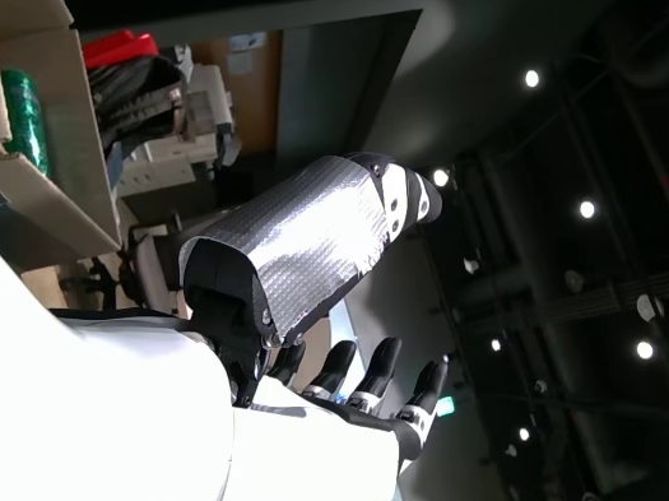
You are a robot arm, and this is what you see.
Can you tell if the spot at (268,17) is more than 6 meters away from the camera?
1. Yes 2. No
2. No
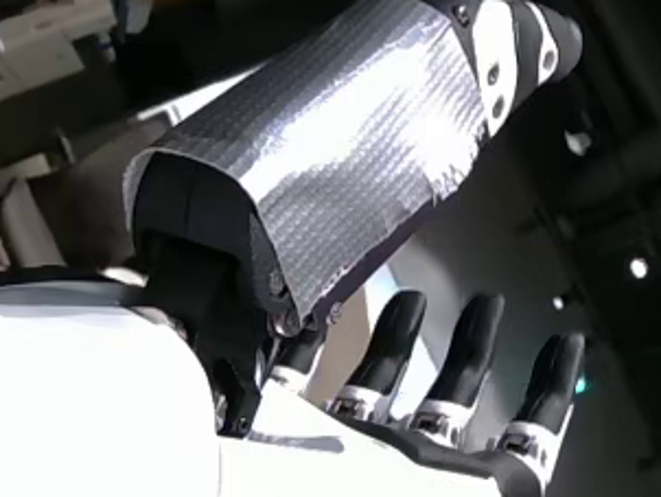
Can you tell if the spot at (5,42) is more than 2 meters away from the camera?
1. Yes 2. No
1. Yes
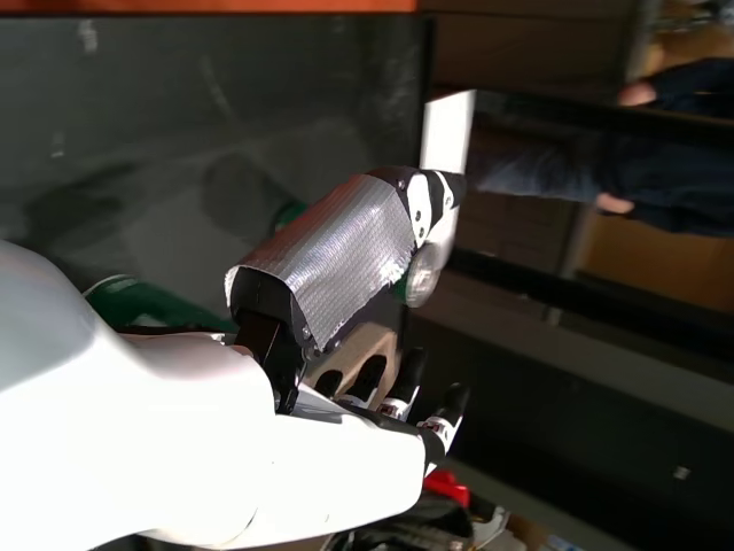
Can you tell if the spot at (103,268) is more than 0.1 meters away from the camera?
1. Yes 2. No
1. Yes
